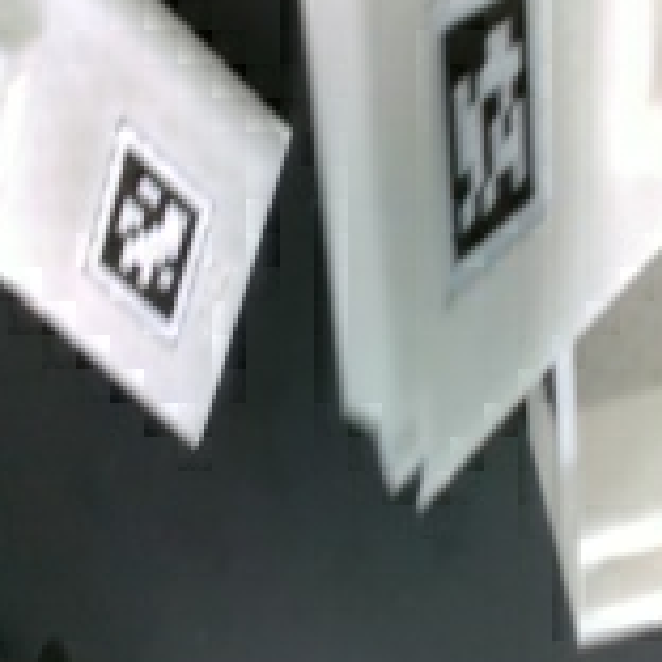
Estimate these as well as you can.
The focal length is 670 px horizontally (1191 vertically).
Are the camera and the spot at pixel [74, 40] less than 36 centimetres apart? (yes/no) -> Yes
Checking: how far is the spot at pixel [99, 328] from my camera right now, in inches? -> 7.3 inches
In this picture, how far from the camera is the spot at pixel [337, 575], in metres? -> 0.210 metres
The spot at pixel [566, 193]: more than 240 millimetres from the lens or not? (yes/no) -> No
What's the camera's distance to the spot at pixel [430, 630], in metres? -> 0.212 metres
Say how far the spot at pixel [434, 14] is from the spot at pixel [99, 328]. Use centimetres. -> 12.1 centimetres
